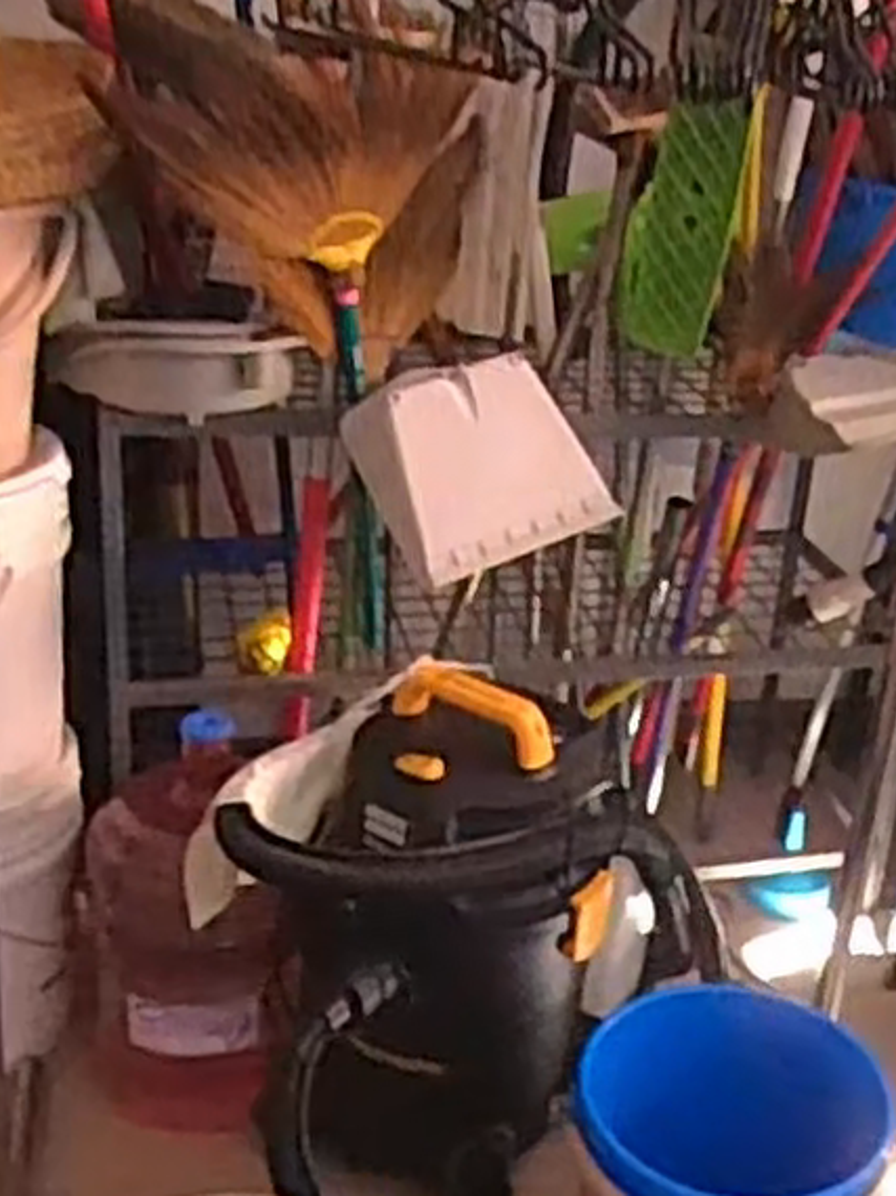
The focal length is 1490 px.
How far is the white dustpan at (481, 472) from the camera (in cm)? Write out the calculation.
Edge pixels: (415, 369), (515, 560)
Real size ≈ 24.5 cm
Size in pixels = sqrt((515 - 415)^2 + (560 - 369)^2) = 216 px
Depth = focal length * real size / size in pixels = 1490 * 24.5 / 216 = 169.0 cm
